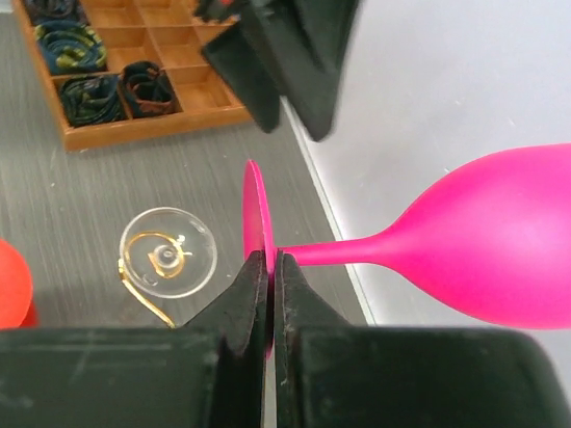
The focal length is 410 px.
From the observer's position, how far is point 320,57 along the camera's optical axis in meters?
0.214

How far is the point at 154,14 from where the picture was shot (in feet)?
2.368

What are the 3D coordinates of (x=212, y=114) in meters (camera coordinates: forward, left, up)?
(0.649, 0.116, 0.159)

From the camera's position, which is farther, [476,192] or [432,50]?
[432,50]

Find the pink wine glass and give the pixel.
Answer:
(512, 239)

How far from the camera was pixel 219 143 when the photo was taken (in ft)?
2.241

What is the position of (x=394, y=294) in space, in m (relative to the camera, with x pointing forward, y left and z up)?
(0.658, -0.175, -0.129)

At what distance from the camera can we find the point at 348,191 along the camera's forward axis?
27.96 inches

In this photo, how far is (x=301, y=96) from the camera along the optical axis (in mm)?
218

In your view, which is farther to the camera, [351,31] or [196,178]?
[196,178]

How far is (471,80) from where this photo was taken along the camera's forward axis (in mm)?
501

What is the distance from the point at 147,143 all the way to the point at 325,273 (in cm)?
35.0

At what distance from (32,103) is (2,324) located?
445mm

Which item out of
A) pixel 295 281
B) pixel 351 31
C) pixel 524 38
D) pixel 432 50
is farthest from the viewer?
pixel 432 50

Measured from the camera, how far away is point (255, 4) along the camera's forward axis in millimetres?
185

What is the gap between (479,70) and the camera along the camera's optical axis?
0.491m

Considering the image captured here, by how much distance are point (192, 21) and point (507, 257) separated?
71.1 centimetres

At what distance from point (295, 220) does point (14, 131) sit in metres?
0.431
